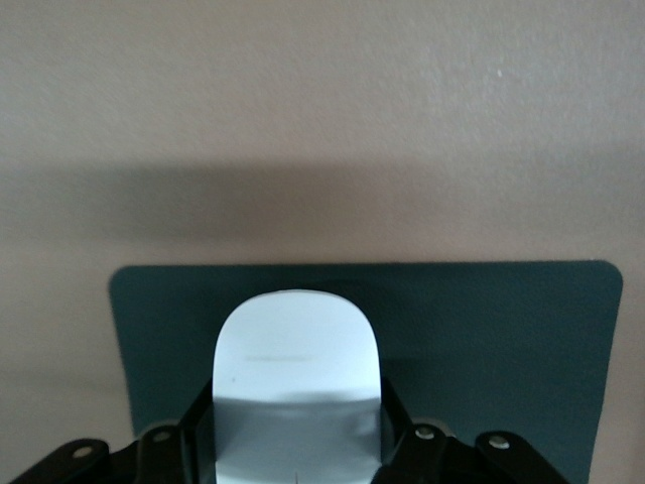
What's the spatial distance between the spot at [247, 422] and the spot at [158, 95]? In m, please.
0.122 metres
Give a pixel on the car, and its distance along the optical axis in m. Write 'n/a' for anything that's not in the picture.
n/a
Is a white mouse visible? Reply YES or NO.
YES
